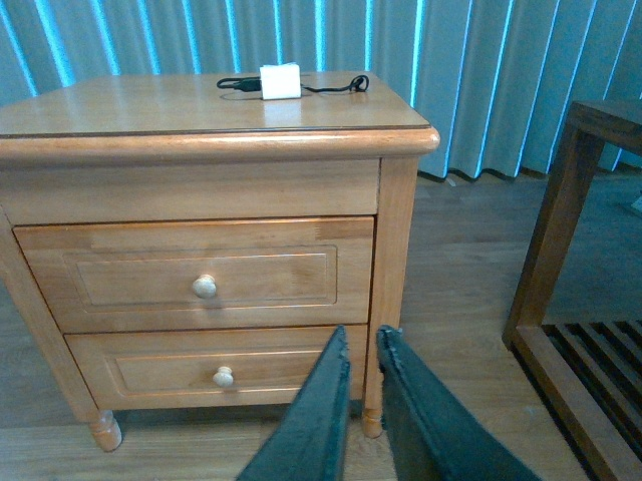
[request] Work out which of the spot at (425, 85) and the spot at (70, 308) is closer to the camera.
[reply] spot at (70, 308)
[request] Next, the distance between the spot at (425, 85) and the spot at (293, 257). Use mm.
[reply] 1380
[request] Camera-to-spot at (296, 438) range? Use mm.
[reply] 64
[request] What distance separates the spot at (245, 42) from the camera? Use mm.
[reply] 1420
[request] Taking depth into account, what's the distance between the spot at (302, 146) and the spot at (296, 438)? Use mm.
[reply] 323
